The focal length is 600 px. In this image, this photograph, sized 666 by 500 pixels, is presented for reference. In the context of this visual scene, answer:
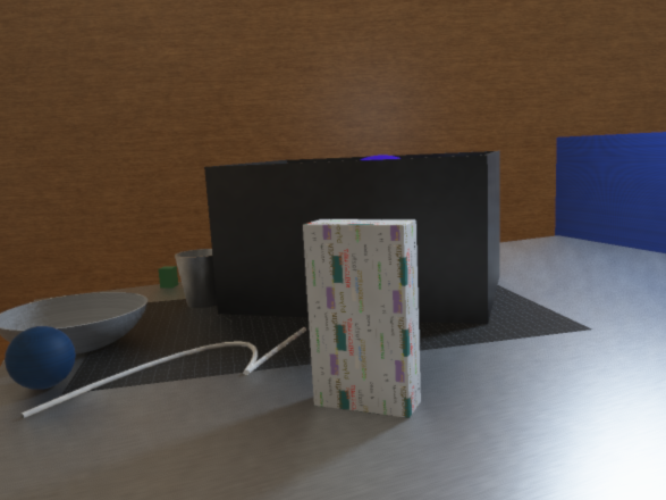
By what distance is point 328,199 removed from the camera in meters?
0.821

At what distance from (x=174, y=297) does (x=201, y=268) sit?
0.136 m

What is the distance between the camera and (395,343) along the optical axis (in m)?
0.517

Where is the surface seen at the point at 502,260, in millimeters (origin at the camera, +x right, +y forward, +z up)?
(341, 1193, -22)

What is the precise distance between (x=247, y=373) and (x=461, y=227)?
32.8 cm

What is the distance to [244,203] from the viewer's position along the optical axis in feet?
2.829

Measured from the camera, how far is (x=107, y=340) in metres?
0.749

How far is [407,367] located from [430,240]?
0.301 m

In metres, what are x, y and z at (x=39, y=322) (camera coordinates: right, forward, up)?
(-0.401, 0.828, -0.099)

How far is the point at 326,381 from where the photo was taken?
552 mm

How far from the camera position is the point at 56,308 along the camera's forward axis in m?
0.853

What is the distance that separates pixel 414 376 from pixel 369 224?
0.145 m

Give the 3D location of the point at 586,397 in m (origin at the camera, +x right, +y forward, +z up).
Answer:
(0.236, 0.545, -0.137)

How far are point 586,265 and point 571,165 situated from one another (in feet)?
1.246

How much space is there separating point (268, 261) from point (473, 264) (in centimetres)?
29.2

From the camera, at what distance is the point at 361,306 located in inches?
20.63

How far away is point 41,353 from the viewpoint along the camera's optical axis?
24.29 inches

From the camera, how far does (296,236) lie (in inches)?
33.30
